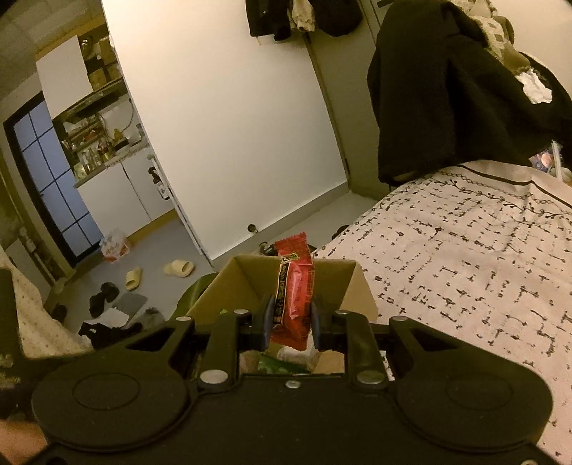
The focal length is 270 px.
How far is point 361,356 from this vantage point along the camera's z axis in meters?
0.07

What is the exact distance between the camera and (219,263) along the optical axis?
53.09 inches

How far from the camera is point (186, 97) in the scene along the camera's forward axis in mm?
1016

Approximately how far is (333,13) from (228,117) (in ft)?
2.24

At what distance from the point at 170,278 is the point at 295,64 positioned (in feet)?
4.53

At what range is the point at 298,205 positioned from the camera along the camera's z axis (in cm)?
148.9

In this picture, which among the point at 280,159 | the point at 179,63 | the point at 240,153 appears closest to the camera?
the point at 179,63

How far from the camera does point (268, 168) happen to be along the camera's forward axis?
1.33 metres

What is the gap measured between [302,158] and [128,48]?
1.08m

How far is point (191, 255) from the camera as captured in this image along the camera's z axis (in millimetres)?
1561

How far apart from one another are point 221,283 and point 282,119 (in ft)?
3.89

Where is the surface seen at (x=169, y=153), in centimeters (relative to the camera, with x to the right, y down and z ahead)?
(-55.4, -36.8, 107.0)

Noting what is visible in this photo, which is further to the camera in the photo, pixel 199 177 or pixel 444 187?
pixel 199 177

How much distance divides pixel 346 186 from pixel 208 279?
3.159 feet

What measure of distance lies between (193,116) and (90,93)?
5.398ft

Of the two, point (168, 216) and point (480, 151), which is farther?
point (168, 216)

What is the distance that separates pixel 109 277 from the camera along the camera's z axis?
172.3 centimetres

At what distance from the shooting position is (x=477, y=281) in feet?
0.83

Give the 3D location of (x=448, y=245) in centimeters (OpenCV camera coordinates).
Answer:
(20.6, 1.3, 31.1)

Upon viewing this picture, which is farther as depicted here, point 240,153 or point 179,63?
point 240,153

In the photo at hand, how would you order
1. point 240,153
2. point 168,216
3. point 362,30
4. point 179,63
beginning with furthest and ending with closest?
point 168,216
point 240,153
point 179,63
point 362,30

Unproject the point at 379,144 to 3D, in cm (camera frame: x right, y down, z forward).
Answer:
(18.8, -20.0, 53.9)

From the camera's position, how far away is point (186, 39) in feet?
2.96
